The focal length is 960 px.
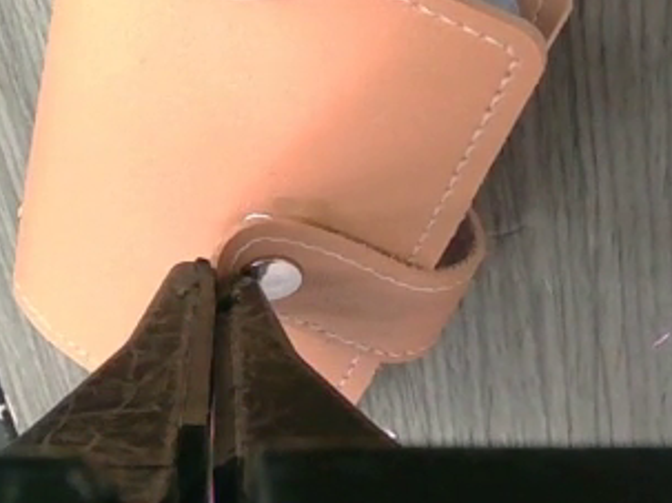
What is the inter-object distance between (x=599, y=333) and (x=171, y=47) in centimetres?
8.7

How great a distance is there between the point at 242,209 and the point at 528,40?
52mm

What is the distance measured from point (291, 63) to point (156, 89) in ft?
0.082

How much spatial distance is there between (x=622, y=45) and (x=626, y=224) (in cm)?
3.0

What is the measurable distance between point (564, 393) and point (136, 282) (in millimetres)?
78

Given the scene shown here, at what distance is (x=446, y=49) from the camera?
0.390ft

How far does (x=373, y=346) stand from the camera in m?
0.151

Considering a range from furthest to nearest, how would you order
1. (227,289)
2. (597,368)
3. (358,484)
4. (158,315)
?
(597,368) → (227,289) → (158,315) → (358,484)

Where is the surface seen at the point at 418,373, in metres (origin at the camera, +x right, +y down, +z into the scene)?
(0.015, 0.023, 0.188)

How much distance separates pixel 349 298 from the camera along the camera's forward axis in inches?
5.70

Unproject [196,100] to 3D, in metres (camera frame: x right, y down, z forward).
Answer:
(-0.021, -0.022, 0.140)

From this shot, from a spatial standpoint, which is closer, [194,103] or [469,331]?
[194,103]

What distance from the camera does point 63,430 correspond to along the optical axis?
84 mm

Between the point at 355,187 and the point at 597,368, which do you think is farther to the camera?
the point at 597,368

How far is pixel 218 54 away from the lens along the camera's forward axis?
0.436ft

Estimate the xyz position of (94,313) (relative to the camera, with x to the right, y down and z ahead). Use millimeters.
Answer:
(-45, 11, 175)

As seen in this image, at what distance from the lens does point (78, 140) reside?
15.7 cm

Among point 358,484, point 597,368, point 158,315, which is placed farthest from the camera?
point 597,368

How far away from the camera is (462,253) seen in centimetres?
14.2

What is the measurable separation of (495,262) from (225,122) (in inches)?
2.22

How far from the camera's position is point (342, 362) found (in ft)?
0.508

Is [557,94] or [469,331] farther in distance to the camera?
[469,331]

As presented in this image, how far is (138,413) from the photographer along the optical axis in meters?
0.088
